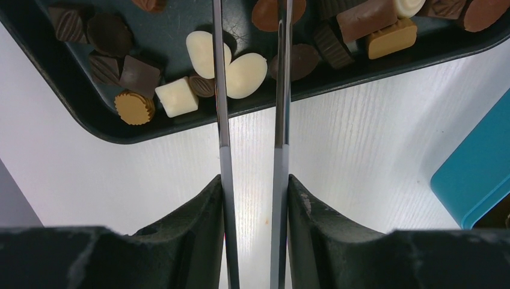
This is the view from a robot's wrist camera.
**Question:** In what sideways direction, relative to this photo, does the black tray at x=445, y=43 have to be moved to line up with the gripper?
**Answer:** Left

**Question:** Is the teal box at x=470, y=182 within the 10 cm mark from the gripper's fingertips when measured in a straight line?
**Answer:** No

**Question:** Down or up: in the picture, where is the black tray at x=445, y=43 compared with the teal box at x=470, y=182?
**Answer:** Up

